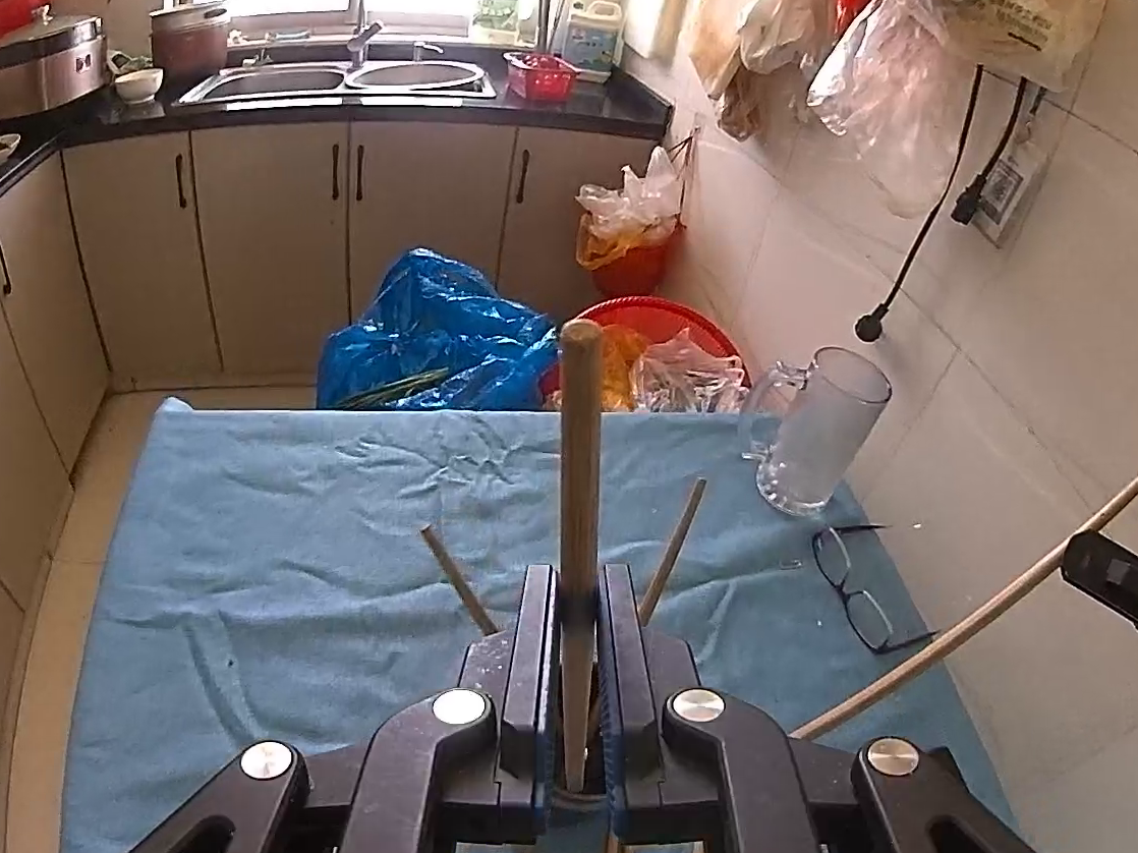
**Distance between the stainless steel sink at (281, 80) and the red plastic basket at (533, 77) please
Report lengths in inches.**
25.0 inches.

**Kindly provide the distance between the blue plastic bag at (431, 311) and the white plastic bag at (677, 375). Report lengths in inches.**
15.5 inches.

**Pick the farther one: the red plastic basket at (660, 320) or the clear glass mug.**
The red plastic basket.

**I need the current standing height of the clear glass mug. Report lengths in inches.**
5.6 inches.

